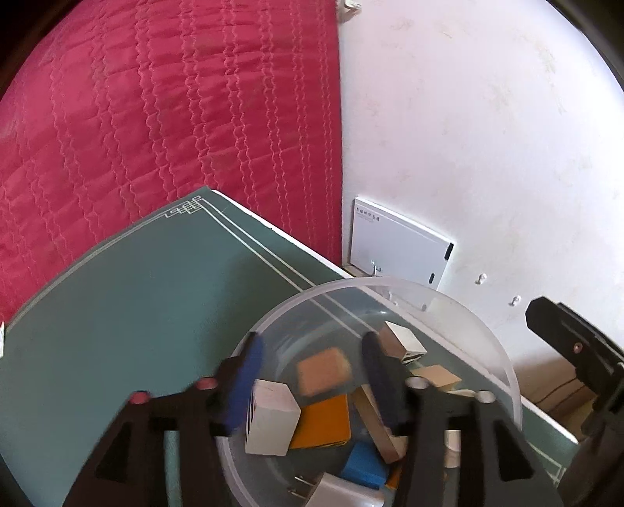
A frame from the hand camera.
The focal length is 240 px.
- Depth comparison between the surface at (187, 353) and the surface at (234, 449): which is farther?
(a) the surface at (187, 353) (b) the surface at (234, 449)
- a
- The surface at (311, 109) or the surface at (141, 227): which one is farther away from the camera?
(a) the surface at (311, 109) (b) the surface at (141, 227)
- a
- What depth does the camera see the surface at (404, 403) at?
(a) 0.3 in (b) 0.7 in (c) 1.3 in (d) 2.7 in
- d
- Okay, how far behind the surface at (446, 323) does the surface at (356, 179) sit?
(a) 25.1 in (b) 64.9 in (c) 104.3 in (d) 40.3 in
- a
